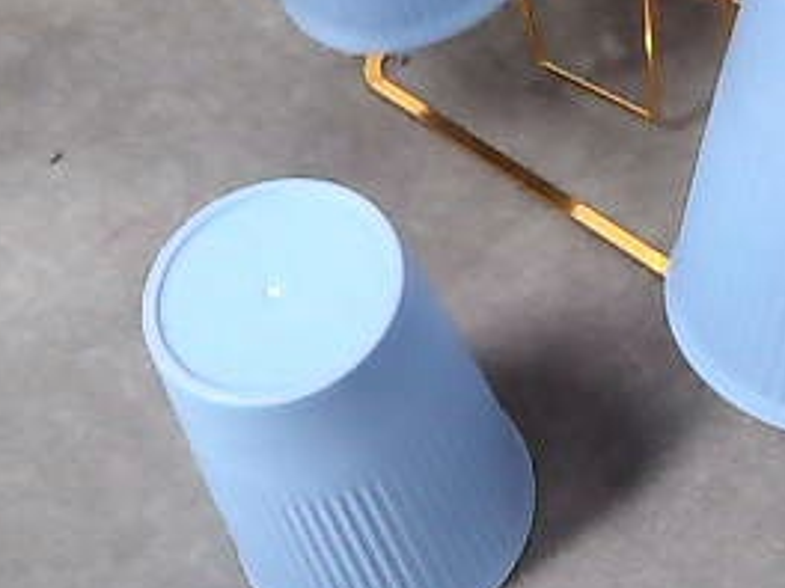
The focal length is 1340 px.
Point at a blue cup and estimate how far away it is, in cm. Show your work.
Location: (364, 464)
Edge pixels: (203, 470), (467, 355)
Size in the image = sqrt((467 - 203)^2 + (470 - 355)^2) = 288 px
Actual size: about 6.3 cm
Depth = focal length * actual size / size in the image = 1340 * 6.3 / 288 = 29.3 cm
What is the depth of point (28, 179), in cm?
44.9
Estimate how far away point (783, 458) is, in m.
0.346
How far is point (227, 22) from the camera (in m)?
0.466
